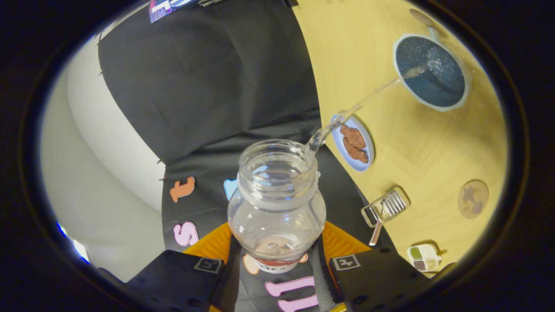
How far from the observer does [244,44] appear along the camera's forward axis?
64.0 cm

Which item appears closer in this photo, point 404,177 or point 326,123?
point 404,177

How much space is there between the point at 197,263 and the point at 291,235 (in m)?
0.060

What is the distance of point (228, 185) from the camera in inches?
35.57

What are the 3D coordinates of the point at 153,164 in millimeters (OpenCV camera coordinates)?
(-1285, 96, 1296)

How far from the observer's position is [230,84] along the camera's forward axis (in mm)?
830

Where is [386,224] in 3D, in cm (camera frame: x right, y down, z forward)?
(34.8, 24.7, 37.7)

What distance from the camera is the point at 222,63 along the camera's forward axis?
2.353 ft

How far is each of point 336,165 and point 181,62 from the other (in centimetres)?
108.3

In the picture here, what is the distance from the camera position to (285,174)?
9.1 cm

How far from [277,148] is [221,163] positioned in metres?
1.043

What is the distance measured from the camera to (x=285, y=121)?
3.388 ft

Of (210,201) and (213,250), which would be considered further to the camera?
(210,201)

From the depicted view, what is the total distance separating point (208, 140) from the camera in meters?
1.127

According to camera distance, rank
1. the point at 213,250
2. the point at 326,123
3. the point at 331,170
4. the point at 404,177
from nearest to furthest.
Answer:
the point at 213,250 < the point at 404,177 < the point at 326,123 < the point at 331,170

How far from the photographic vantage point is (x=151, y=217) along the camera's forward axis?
5.547ft

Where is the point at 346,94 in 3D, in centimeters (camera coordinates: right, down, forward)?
(18.2, -18.8, 36.8)

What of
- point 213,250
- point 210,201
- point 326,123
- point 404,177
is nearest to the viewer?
point 213,250

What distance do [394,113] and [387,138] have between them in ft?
0.243

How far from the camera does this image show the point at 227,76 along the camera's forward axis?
0.788 m

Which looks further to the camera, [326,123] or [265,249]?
[326,123]

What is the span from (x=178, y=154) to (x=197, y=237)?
831 mm

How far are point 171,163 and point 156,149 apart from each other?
0.214 metres
